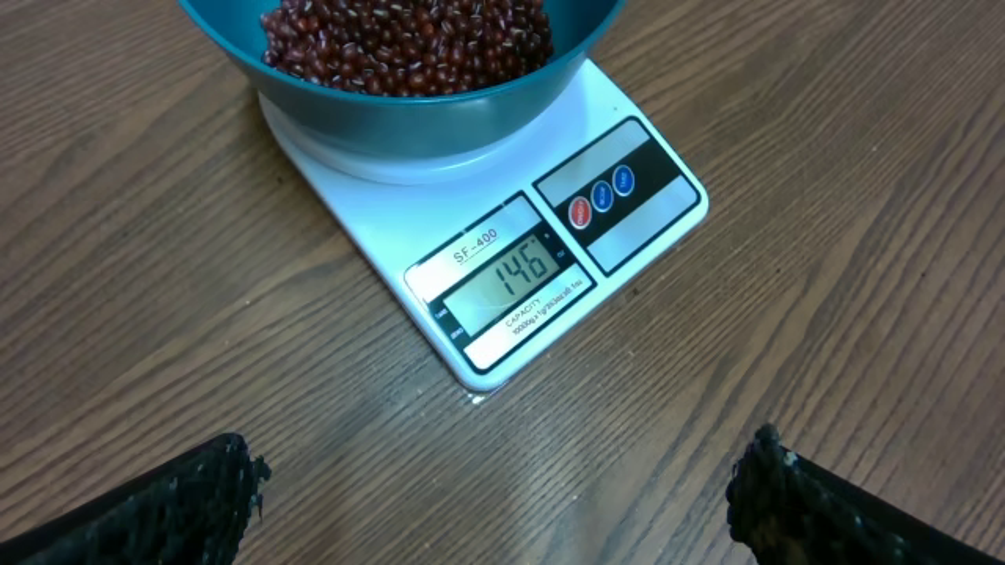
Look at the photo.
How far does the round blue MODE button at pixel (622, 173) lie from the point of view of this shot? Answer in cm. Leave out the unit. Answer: 24.6
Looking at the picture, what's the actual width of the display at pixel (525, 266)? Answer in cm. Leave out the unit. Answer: 2.1
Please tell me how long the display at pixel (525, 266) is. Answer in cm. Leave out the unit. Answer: 5.1
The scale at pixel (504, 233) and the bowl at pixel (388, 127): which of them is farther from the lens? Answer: scale
